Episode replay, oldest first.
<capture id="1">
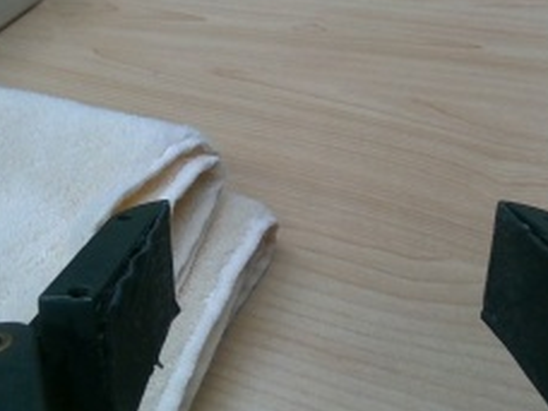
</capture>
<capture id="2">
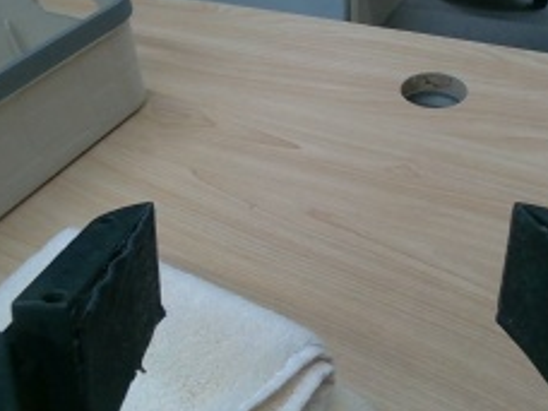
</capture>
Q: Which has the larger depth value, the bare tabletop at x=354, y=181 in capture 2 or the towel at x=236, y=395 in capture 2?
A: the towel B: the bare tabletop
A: B
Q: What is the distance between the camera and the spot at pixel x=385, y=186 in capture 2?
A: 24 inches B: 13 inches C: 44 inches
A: B
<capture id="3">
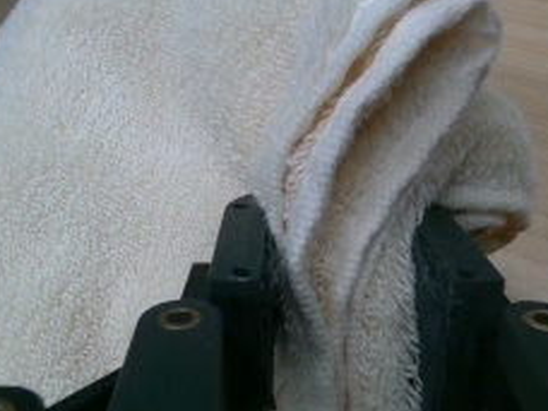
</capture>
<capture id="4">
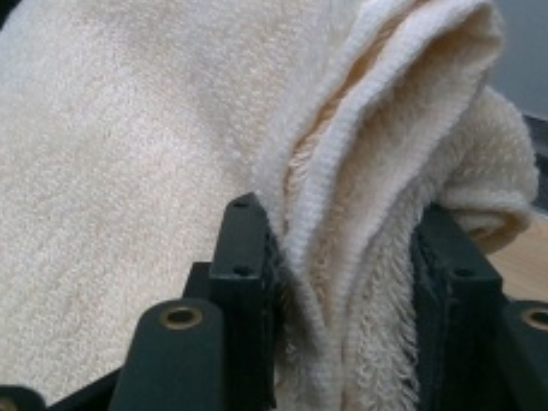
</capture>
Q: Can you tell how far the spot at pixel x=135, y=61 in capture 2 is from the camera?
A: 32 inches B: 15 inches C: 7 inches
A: B
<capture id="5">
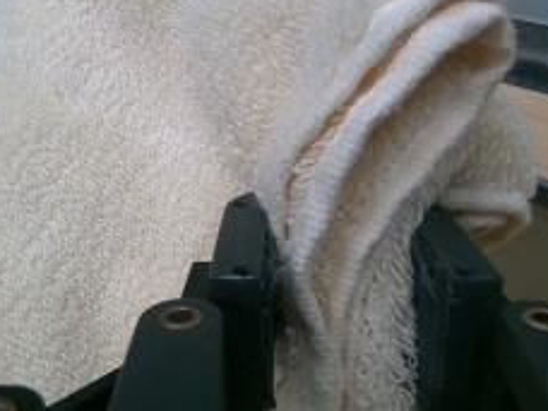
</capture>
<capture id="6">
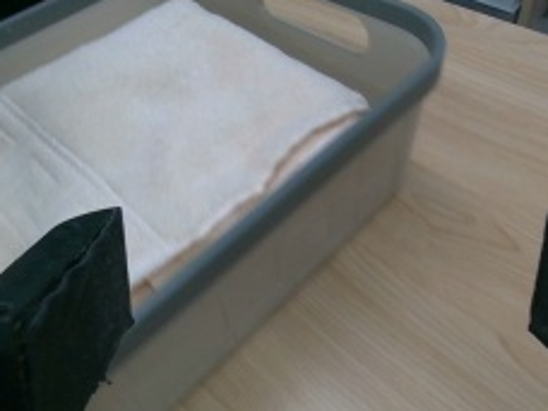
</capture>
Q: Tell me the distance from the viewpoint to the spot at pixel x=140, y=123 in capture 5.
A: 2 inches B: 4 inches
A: B
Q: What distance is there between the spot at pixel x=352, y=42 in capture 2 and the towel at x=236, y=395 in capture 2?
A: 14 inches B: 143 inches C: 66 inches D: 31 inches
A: A
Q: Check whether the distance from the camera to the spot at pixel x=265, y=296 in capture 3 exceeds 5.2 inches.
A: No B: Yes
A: A
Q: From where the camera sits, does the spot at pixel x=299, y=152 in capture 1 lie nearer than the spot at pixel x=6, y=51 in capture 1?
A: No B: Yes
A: B
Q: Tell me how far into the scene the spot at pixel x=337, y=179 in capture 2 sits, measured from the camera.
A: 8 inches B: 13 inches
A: B
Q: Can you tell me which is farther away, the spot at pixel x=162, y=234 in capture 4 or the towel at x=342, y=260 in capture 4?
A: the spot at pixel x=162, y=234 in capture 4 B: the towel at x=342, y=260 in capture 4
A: A
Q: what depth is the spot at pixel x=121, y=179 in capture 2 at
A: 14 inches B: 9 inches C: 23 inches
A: A
